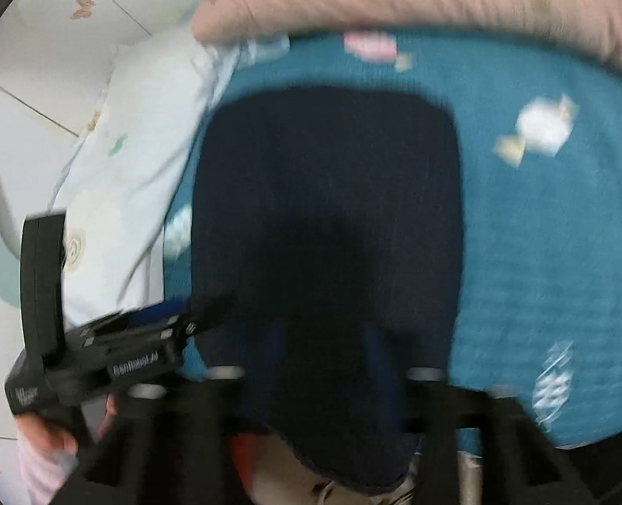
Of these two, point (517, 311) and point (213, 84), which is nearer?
point (517, 311)

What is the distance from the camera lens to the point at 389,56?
29.5 centimetres

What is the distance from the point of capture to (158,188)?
14.00 inches

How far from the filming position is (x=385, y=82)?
288 mm

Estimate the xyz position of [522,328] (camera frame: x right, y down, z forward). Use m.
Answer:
(0.201, 0.072, 0.187)

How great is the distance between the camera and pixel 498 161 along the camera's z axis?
0.23 meters

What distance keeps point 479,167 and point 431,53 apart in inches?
7.95

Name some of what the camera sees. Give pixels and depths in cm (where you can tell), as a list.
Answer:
- teal quilted bedspread (538, 234): 19.8 cm
- dark navy garment (322, 182)
- pink blanket (408, 5)

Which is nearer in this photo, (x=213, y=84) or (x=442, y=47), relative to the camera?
(x=442, y=47)

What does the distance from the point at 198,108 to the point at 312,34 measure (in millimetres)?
237

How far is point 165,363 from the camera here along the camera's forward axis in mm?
90

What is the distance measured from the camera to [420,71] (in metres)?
0.28

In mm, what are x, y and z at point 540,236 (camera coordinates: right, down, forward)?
(235, -17, 197)

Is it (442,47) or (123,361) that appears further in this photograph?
(442,47)

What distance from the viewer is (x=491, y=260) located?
0.21m

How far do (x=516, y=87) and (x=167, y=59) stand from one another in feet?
1.98

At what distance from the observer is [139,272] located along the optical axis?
0.34m

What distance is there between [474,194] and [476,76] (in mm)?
193
